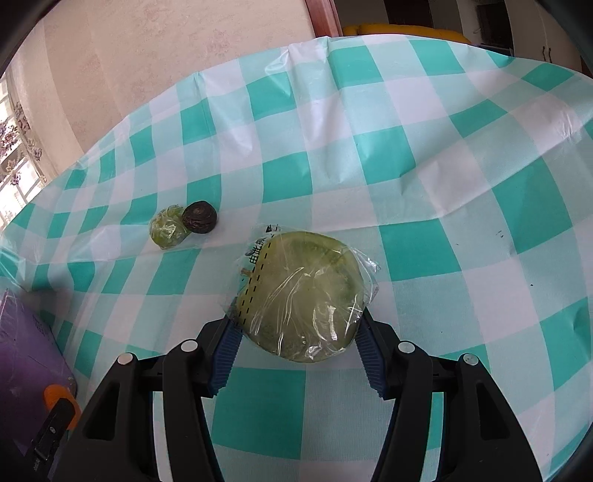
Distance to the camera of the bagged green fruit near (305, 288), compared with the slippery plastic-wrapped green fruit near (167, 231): closer.
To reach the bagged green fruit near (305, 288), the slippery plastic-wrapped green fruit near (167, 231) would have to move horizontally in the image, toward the right.
